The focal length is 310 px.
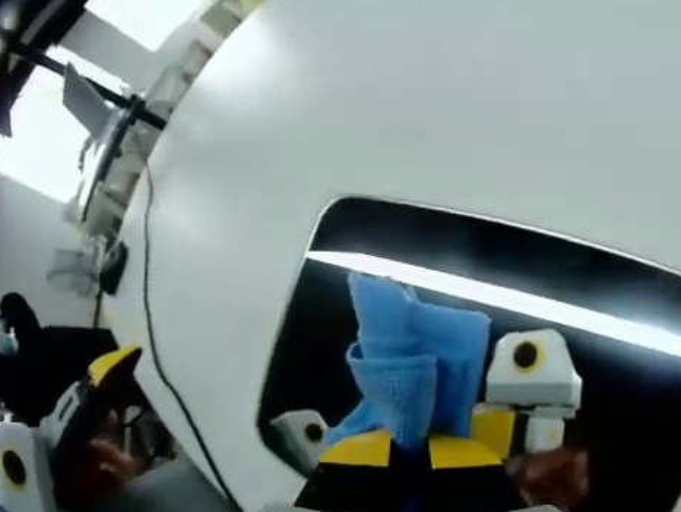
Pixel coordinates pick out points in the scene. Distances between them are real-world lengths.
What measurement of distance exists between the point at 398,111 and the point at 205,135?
296 millimetres

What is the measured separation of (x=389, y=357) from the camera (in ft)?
0.313

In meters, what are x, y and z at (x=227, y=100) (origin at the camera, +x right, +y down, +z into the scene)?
(-0.168, -0.222, 0.379)

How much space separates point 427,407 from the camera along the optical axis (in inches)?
3.55

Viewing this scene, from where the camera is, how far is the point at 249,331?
20.4cm

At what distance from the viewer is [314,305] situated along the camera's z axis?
6.88 inches

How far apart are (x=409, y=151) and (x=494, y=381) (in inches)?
5.31

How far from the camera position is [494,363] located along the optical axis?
4.29 inches

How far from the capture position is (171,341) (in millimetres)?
270

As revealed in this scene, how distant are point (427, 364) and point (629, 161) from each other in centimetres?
14.7

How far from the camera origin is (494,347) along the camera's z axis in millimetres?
113

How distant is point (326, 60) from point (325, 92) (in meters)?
0.060

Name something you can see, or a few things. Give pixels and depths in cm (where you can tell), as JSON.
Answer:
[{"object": "cleaning cloth", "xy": [408, 362], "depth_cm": 9.2}, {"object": "mirror", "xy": [614, 419]}]

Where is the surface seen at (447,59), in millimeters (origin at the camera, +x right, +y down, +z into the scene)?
(71, -149, 186)

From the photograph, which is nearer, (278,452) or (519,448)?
(519,448)

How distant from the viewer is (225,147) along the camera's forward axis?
31.7cm

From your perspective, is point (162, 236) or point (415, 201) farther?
point (162, 236)

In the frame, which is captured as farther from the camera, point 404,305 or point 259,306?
point 259,306
